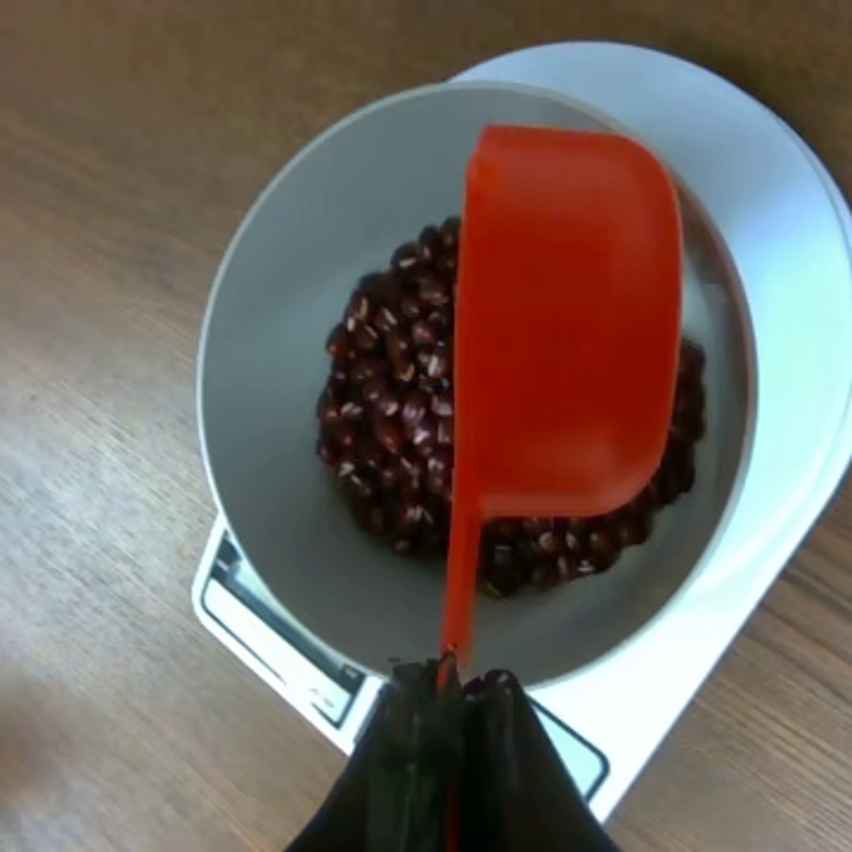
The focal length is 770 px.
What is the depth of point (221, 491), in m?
0.173
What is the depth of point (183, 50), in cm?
28.6
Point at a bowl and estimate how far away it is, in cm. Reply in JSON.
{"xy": [372, 181], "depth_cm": 17.3}
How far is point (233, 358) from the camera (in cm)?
17.8
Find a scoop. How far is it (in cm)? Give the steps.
Position in the image: (566, 294)
Edge pixels: (454, 392), (669, 401)
Apparent size = √((669 − 454)² + (401 − 392)²) = 215 px
Actual size ≈ 2.8 cm
Distance from the camera = focal length × actual size ÷ apparent size = 770 × 2.8 ÷ 215 = 10.0 cm
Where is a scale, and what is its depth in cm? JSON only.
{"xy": [751, 169], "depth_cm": 16.9}
